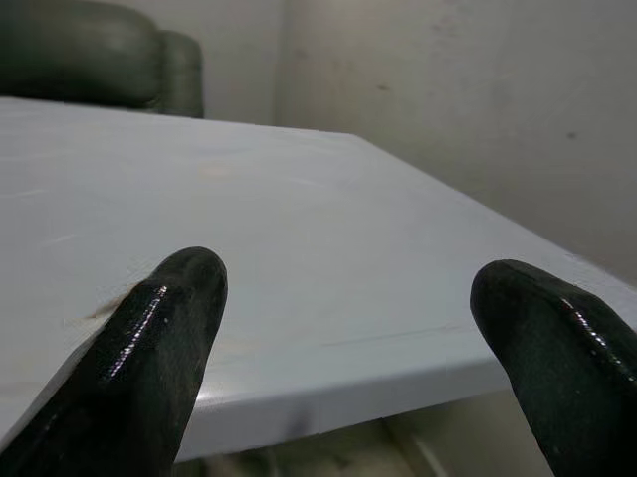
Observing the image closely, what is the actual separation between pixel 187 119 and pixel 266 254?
0.649 m

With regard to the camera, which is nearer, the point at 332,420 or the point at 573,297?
the point at 573,297

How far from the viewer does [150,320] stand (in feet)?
0.221

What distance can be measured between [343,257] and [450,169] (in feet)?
1.833

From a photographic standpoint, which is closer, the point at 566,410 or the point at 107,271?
the point at 566,410

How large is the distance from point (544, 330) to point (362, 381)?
0.589 ft

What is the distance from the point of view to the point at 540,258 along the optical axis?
45.4 cm

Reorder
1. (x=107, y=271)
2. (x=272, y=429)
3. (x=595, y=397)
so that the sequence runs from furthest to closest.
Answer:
(x=107, y=271) → (x=272, y=429) → (x=595, y=397)

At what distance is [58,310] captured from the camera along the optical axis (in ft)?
0.852

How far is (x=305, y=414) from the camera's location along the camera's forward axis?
0.742ft

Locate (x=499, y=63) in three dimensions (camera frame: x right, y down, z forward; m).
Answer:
(0.348, -0.342, 0.806)

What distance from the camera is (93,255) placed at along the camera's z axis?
32.4 centimetres

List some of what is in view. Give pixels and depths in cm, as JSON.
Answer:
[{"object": "tabletop", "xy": [300, 229], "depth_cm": 43.1}]

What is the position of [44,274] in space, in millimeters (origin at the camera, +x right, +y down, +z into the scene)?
(-201, 29, 292)

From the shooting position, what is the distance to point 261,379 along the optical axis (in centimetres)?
23.1

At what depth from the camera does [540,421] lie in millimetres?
78

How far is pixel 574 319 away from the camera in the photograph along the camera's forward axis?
0.233 ft
